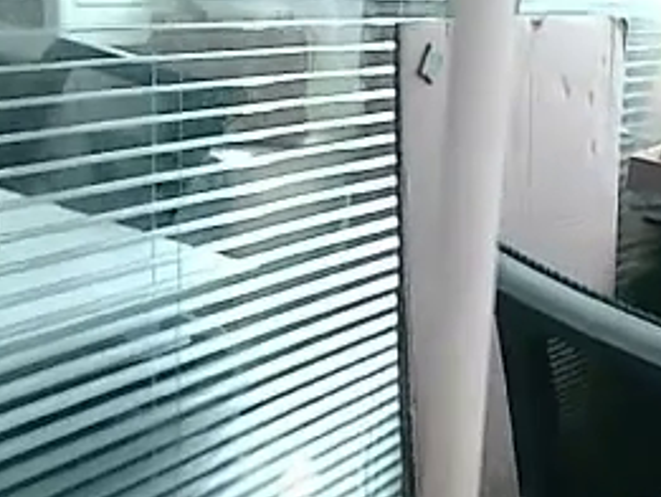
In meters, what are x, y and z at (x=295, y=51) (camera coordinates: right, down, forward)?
(-0.030, -0.174, 1.054)

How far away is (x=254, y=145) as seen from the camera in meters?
1.039

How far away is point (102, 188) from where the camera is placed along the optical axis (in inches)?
36.89

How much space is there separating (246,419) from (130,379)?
0.146 meters

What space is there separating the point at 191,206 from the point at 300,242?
0.459ft

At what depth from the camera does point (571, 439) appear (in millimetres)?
630

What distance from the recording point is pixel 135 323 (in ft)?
3.181

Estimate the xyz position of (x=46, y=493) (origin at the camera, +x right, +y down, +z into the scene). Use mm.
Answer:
(-222, 194, 929)

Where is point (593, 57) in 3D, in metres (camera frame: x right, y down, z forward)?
(0.289, -0.211, 1.253)

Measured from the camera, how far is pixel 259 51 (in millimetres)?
1023

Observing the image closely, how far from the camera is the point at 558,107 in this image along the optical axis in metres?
1.201

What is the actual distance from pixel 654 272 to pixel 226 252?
2.391 feet

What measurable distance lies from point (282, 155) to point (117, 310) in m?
0.220

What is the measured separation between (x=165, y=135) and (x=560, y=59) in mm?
448

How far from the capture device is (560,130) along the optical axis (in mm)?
1214

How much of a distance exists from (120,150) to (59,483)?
10.52 inches

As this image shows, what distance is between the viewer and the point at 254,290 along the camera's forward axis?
106.3 cm

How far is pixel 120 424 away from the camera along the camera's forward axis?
0.972 meters
